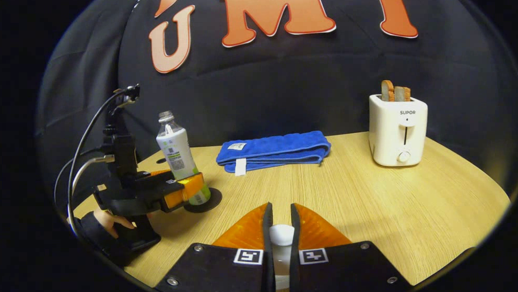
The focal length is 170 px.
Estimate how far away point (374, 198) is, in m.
0.243
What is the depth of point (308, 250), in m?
0.065
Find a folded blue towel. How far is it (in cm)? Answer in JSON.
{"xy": [275, 150], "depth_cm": 47.5}
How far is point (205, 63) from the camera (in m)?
0.516
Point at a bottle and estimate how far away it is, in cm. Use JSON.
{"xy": [175, 147], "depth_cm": 24.2}
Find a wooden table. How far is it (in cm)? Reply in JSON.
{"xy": [388, 210], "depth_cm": 20.0}
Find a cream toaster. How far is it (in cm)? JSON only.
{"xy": [398, 137], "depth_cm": 29.1}
